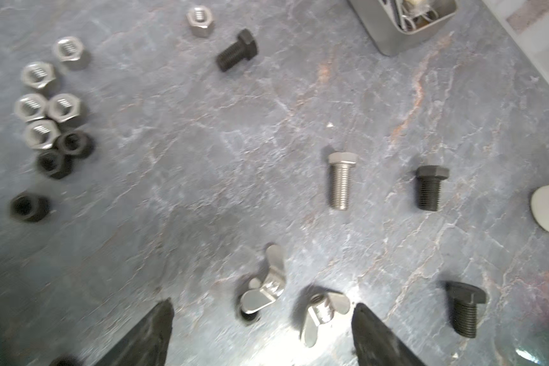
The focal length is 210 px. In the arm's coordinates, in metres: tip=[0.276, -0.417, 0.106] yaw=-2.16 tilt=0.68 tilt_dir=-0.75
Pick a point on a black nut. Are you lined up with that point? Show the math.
Black nut: at (53, 163)
Spot straight below the gripper: (246, 275)
Offset right in the picture ≈ -0.164 m
Offset up in the picture ≈ 0.089 m
Picture right, in the arm's axes = (cos(yaw), sin(yaw)) = (cos(-2.16), sin(-2.16)) = (-0.556, -0.831)
Picture up, in the arm's axes = (-sin(yaw), cos(yaw)) = (0.831, -0.556)
Move = offset right * picture right + offset up * picture up = -0.164 * (-0.556, -0.831) + 0.089 * (0.831, -0.556) = (0.165, 0.087) m
New position = tip + move = (0.276, -0.417) + (0.165, 0.087) = (0.441, -0.330) m
Distance to move = sqrt(0.165^2 + 0.087^2) = 0.187 m
Lined up (within 0.02 m)? 0.187 >= 0.02, so no
